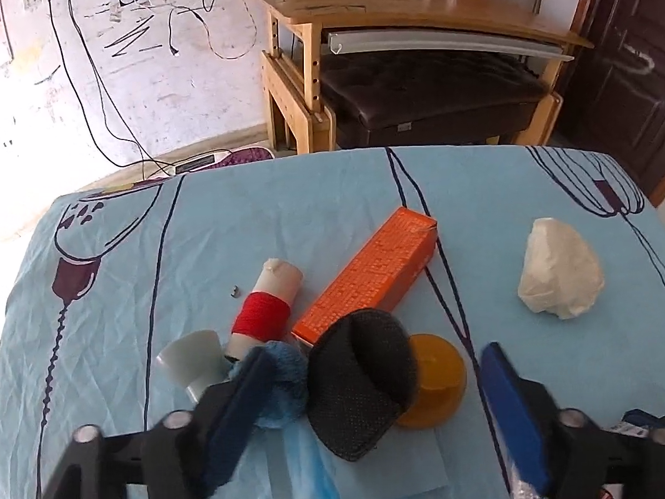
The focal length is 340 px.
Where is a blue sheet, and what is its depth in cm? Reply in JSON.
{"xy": [366, 475], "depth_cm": 11.6}
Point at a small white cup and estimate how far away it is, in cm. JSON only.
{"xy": [191, 356], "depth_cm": 12.3}
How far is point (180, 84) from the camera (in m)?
1.05
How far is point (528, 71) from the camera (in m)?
1.18
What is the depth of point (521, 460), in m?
0.07
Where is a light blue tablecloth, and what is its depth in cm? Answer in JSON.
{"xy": [149, 275], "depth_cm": 16.9}
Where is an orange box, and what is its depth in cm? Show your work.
Location: (372, 269)
Edges: (348, 263), (395, 305)
Span in pixels = sqrt((395 - 348)^2 + (305 - 263)^2) = 63 px
Physical span ≈ 3.2 cm
Depth = focal length * physical span / span in pixels = 340 * 3.2 / 63 = 17.3 cm
